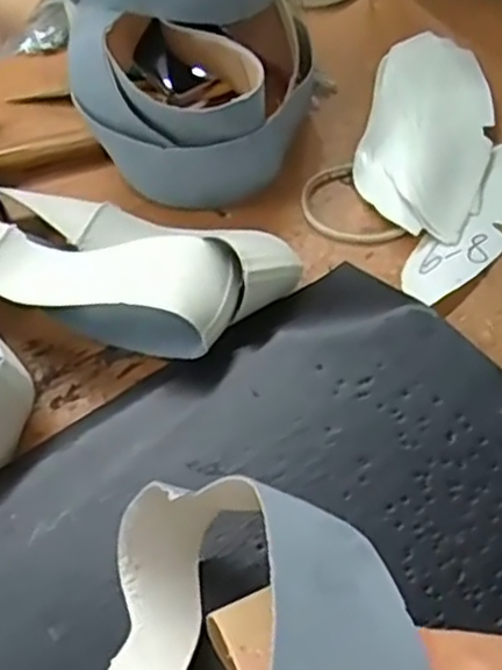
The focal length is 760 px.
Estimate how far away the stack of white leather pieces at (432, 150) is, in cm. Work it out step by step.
Edges: (454, 41), (403, 229)
Real size ≈ 15.6 cm
Size in the image = √((454 - 403)² + (229 - 41)²) = 195 px
Distance = focal length · real size / size in the image = 760 · 15.6 / 195 = 60.8 cm
